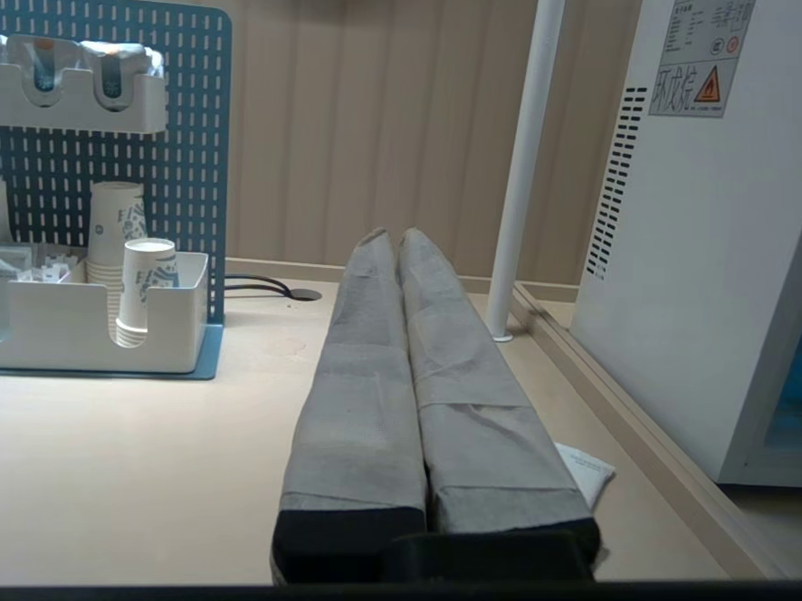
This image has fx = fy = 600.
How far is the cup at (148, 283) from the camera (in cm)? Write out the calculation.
True span ≈ 5.4 cm
Opposite edges: (123, 282), (176, 286)
Apparent span = √((176 - 123)² + (286 - 282)²) = 53 px
Depth = focal length · true span / apparent span = 600 · 5.4 / 53 = 61.1 cm
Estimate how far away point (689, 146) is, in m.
0.59
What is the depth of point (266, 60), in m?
0.92
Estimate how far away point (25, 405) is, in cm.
57.0
